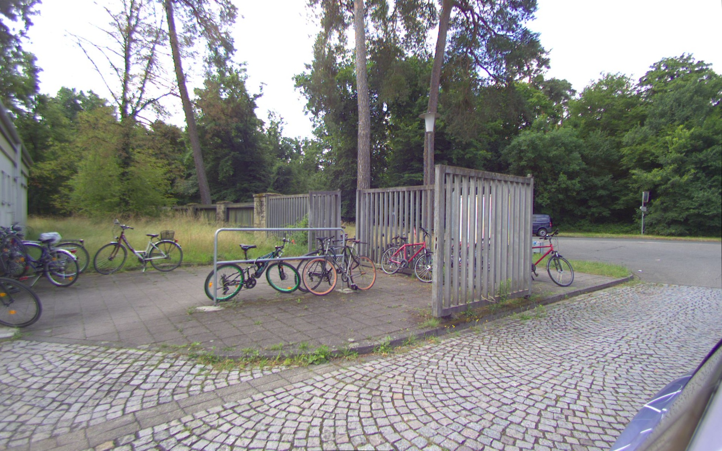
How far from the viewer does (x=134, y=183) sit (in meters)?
23.1

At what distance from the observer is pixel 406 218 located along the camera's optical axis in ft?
30.9

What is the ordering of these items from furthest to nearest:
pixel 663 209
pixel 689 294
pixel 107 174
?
pixel 663 209, pixel 107 174, pixel 689 294

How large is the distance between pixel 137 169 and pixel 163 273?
64.4ft

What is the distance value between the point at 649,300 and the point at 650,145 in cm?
3898

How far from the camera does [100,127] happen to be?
69.6 ft

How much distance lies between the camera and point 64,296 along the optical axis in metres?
6.04

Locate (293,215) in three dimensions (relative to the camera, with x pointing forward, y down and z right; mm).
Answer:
(14103, -225, -2379)

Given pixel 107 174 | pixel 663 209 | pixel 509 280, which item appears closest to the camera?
pixel 509 280

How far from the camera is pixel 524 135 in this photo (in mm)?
38894

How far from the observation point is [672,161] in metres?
35.9

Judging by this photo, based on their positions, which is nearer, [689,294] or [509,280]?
[509,280]

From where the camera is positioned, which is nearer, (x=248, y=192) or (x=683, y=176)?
(x=683, y=176)

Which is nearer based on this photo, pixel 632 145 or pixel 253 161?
pixel 632 145

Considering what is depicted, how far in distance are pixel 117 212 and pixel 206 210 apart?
5.47 meters

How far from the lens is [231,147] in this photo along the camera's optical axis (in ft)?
160

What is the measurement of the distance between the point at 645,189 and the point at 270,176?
40.3 m

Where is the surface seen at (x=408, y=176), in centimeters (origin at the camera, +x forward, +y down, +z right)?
(3703, -427, 518)

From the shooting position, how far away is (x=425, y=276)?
8866mm

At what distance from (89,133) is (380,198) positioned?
1971cm

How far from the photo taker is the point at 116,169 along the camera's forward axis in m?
22.6

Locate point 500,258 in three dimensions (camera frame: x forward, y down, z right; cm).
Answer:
(635, 60, 245)

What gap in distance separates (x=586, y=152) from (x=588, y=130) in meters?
6.11
